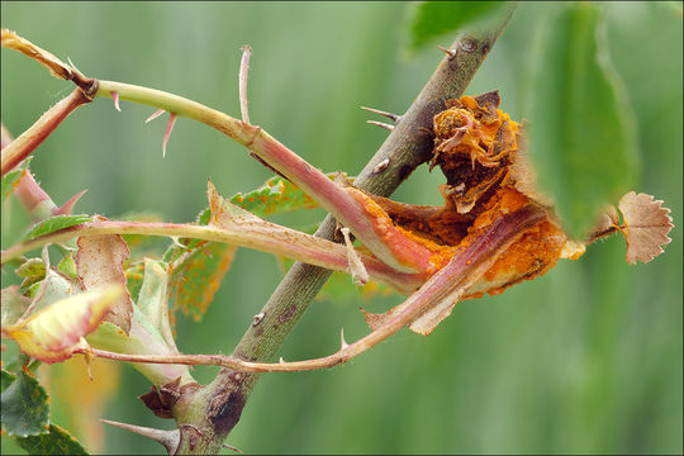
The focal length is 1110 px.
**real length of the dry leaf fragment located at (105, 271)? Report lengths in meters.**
0.01 m.

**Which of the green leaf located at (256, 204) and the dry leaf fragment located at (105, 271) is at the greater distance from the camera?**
The green leaf.

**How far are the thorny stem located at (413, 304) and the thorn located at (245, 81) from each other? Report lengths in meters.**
0.03 m.

